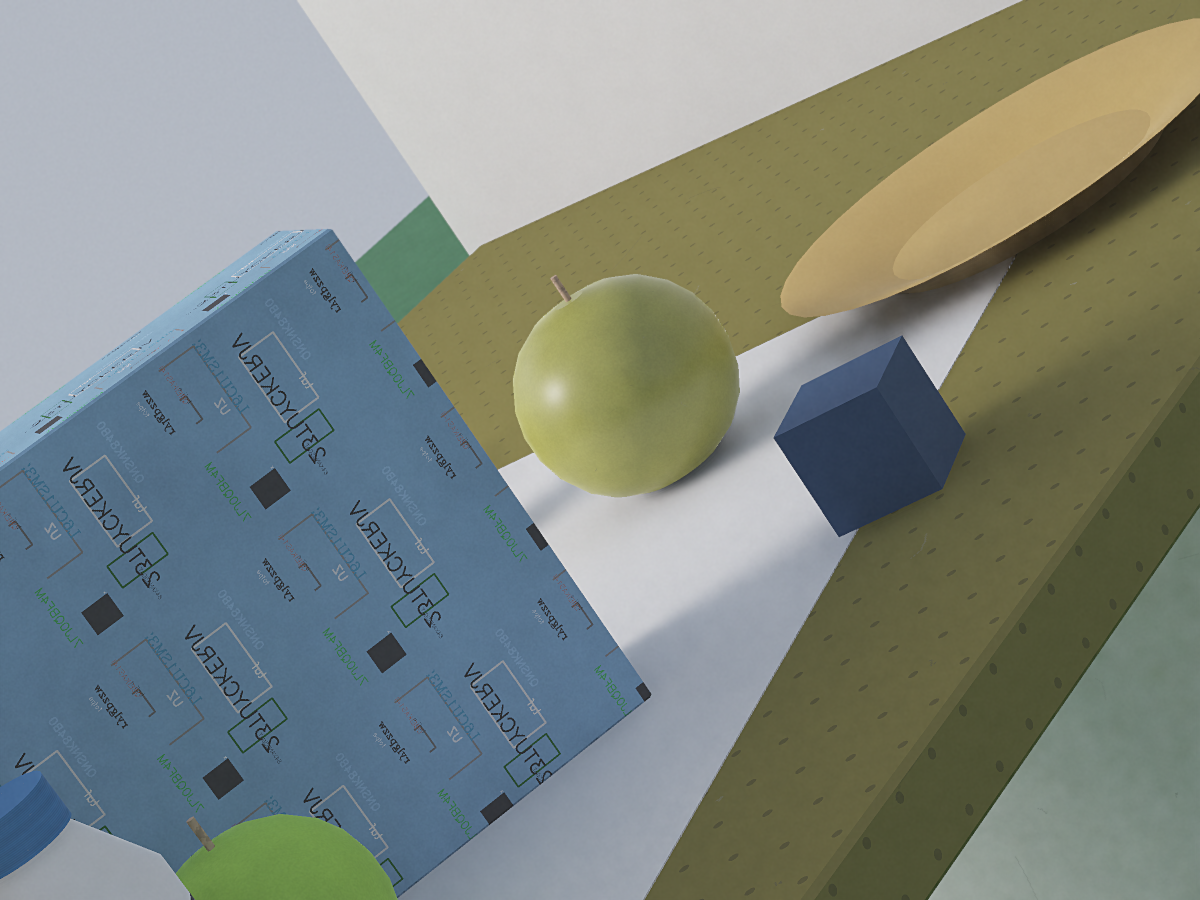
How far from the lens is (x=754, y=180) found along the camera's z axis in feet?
5.095

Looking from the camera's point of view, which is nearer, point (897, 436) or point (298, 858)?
point (298, 858)

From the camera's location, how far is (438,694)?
97.0 cm

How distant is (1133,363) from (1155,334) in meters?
0.017

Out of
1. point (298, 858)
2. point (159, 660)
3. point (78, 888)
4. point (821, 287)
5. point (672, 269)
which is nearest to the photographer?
point (78, 888)

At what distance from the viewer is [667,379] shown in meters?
1.142

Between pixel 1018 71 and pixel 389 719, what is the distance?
578 millimetres

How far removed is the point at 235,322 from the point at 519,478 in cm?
38.7

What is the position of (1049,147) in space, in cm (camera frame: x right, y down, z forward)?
(17.4, -11.7, 126.5)

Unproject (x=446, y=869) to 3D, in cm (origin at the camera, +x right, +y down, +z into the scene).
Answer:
(-4.5, 12.4, 96.7)

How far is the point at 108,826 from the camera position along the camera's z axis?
0.939 metres

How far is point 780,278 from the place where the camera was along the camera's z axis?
4.448ft

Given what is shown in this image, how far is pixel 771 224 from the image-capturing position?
145.2 cm

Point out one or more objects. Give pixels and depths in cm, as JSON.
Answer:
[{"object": "cube", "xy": [870, 436], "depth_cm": 100.1}]

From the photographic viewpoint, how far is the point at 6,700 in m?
0.927

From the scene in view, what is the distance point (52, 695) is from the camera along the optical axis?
932 millimetres

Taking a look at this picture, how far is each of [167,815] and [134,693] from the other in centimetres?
3.7
